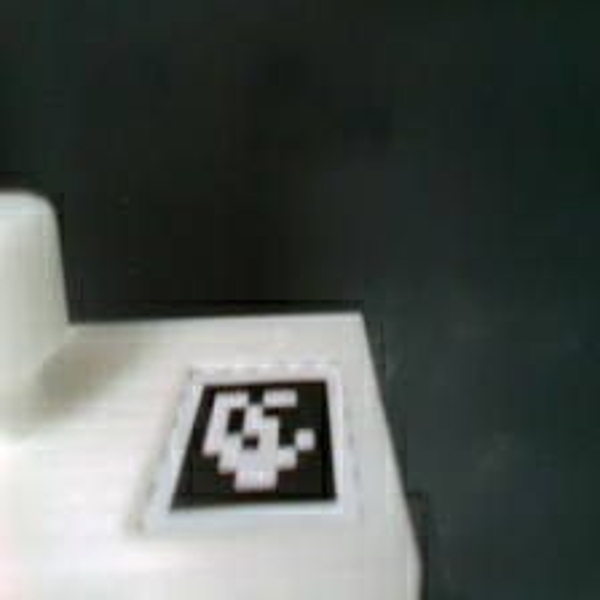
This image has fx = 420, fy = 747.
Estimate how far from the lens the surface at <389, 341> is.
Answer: 5.5 inches
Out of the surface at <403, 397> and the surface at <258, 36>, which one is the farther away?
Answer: the surface at <403, 397>
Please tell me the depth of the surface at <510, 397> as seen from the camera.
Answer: 5.7 inches
